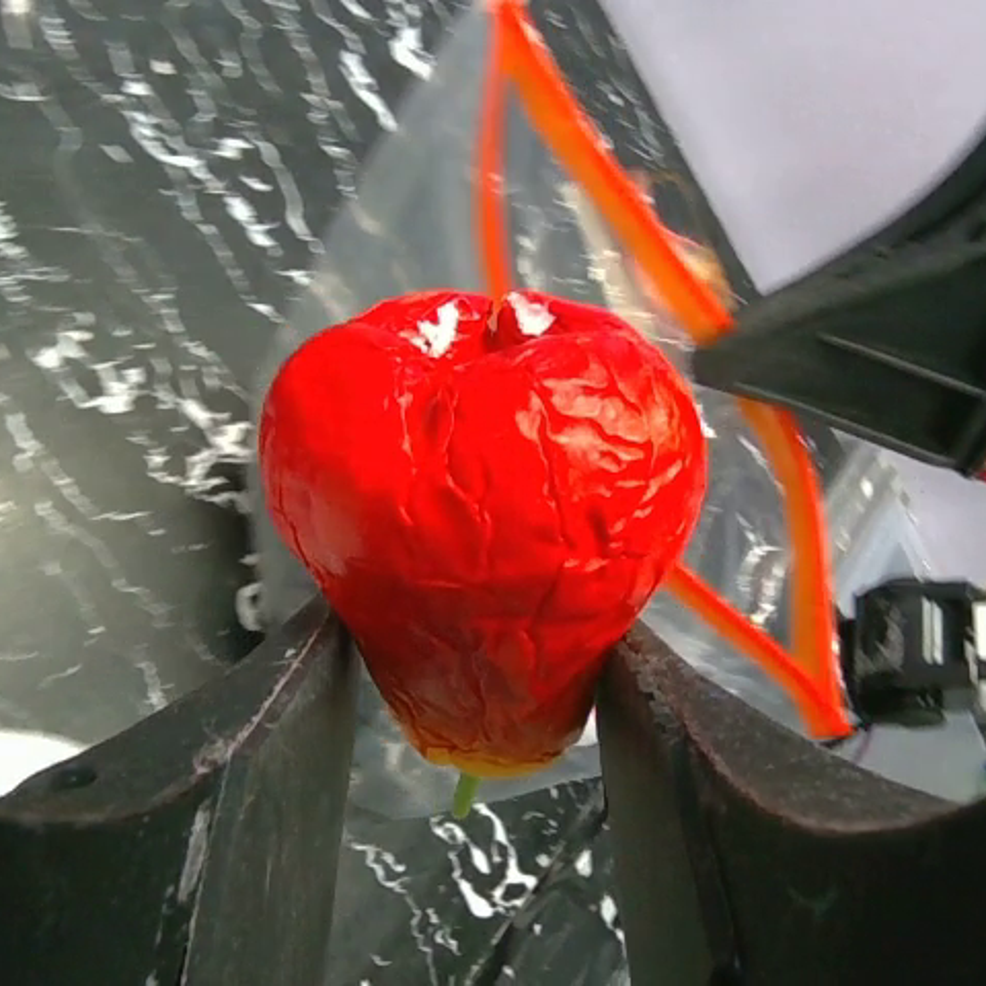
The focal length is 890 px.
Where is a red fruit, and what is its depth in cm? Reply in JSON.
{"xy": [481, 430], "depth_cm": 9.8}
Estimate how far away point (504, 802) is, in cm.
45.8
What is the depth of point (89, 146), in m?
0.40
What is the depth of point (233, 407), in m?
0.41
